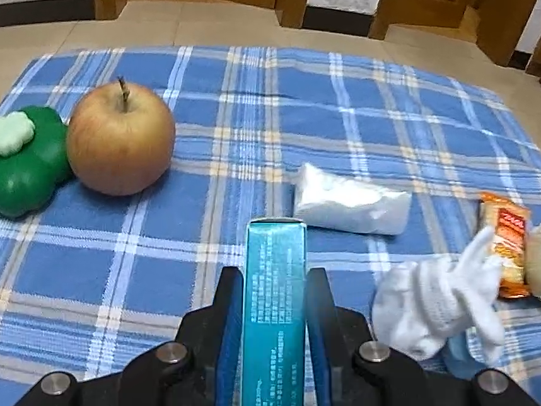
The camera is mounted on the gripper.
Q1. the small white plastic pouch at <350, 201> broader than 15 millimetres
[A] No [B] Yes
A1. B

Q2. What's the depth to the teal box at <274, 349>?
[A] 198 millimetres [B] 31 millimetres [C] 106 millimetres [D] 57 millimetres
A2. C

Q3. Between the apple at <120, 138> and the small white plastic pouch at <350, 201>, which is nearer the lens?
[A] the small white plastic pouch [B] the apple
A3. B

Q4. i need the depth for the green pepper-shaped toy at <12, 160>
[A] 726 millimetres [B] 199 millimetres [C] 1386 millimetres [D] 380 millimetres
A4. B

